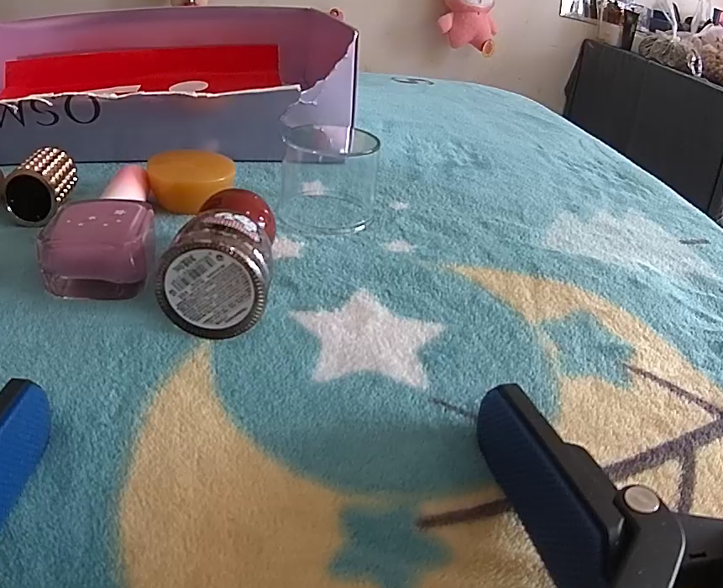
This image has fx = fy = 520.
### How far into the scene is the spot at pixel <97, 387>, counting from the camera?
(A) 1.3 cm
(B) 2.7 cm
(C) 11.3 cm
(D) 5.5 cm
C

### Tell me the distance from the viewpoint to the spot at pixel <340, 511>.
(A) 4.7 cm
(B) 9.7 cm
B

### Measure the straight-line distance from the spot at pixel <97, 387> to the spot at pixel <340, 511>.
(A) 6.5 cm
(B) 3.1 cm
A

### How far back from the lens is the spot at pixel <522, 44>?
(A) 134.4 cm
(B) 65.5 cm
A

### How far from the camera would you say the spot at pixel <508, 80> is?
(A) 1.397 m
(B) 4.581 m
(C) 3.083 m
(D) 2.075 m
A

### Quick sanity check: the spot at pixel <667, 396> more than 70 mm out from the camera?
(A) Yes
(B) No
A

